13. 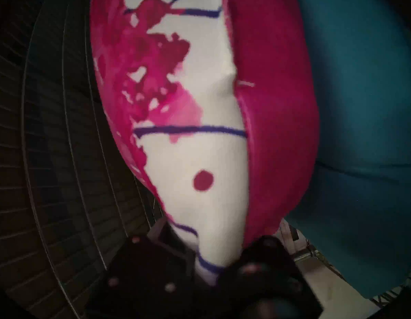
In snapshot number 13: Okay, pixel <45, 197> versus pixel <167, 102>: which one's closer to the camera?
Pixel <167, 102>
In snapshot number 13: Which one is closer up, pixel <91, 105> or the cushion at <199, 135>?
The cushion at <199, 135>
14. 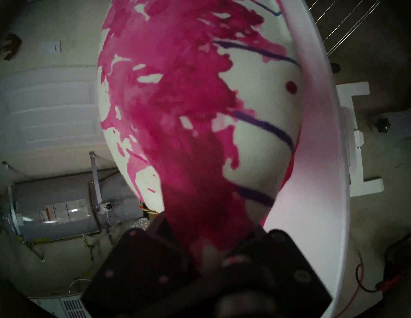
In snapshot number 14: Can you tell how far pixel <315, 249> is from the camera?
About 157 millimeters
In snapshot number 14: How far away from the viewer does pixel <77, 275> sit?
About 1381 millimeters
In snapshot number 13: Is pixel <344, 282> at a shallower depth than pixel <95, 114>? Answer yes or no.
No
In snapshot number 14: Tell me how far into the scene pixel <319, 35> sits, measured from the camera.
About 134 millimeters
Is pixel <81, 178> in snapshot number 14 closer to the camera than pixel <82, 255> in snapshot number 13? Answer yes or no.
No
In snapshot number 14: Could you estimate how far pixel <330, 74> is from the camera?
About 134 millimeters
